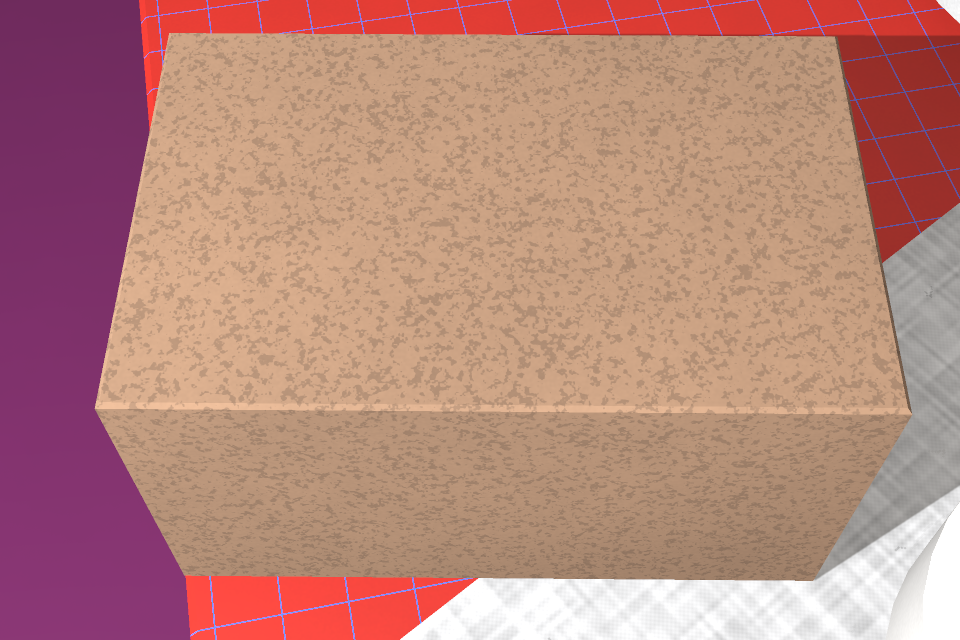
Checking: how far is the spot at pixel x=934, y=190 from my camera right now? I need it in inches. Roughly is fine. Write numbers in words.
thirteen inches
Is the box at x=503, y=308 in excess of 17 inches from the lens?
no
Work out whether the spot at pixel x=173, y=584 or the spot at pixel x=547, y=309 is the more distant one.
the spot at pixel x=173, y=584
How far is the spot at pixel x=547, y=309 located from the spot at pixel x=678, y=383? I need it in inches. Roughly is fine. Write numbers in words.
one inch
Which sits in front relative to the camera, the spot at pixel x=127, y=183 or the spot at pixel x=678, y=383?
the spot at pixel x=678, y=383
Does the camera see the spot at pixel x=476, y=23 from a shorter distance than the spot at pixel x=563, y=446?
no
Any idea how far the spot at pixel x=934, y=190 is from the box at x=503, y=308? I need it in inches. Roughly is fine. Write numbers in words.
six inches
